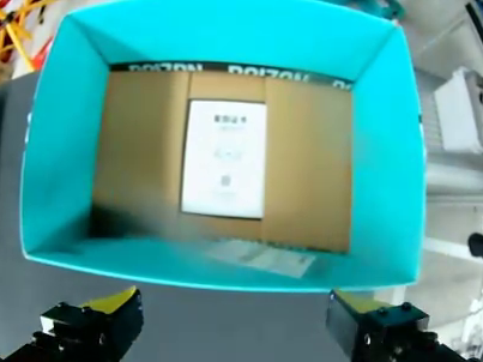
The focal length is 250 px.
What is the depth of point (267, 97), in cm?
34.1
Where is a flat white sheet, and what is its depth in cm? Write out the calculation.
Position in the image: (225, 158)
Endpoints: (222, 215), (228, 100)
Span in the image = sqrt((228 - 222)^2 + (215 - 100)^2) = 115 px
Physical span: about 16.4 cm
Distance from the camera = focal length * physical span / span in the image = 250 * 16.4 / 115 = 35.7 cm
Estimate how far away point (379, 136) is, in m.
0.268
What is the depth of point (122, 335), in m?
0.082
